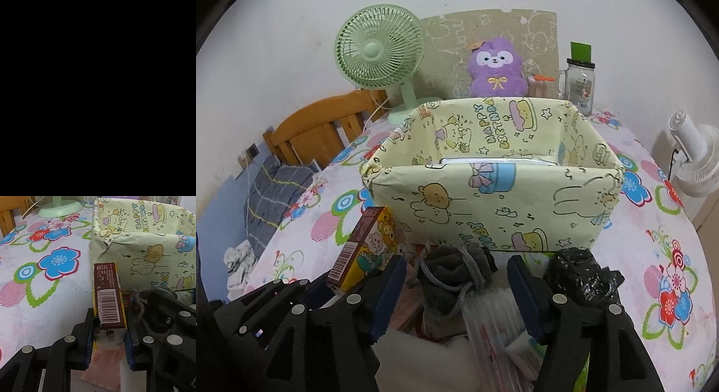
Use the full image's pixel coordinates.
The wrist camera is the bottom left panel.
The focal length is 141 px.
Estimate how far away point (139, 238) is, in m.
0.127
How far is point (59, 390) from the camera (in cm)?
3.9
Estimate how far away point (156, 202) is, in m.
0.241
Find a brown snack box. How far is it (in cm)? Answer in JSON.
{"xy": [108, 297], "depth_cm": 10.2}
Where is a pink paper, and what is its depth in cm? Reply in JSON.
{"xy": [104, 370], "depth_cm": 11.9}
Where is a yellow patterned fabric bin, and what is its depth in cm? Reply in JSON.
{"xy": [151, 254], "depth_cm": 14.1}
